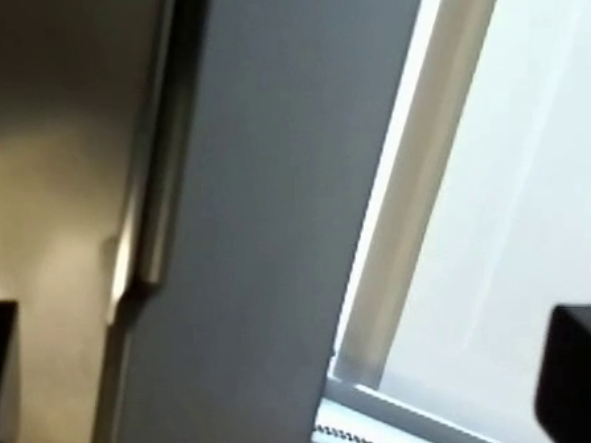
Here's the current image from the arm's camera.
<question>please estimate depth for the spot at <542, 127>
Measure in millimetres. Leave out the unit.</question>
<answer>790</answer>
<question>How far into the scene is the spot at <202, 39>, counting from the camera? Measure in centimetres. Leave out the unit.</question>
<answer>15.1</answer>
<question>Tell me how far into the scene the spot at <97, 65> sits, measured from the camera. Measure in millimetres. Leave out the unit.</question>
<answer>154</answer>
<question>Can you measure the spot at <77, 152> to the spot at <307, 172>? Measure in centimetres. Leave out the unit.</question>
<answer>6.4</answer>
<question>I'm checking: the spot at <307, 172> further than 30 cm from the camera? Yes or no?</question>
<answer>No</answer>
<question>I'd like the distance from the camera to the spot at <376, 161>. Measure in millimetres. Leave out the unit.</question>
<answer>254</answer>
